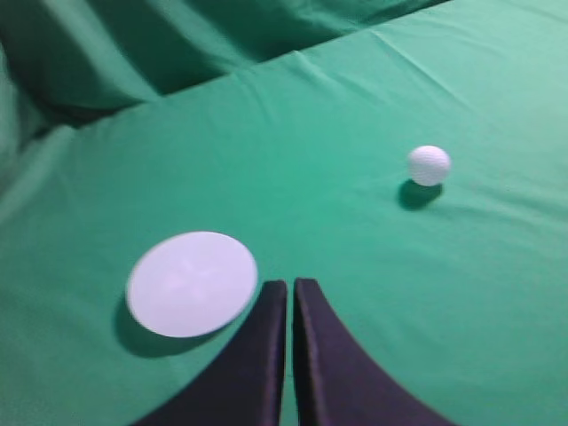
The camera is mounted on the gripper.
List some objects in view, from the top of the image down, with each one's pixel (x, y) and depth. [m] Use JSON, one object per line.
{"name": "white ball", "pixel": [428, 165], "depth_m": 0.418}
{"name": "white plate", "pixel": [193, 284], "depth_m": 0.406}

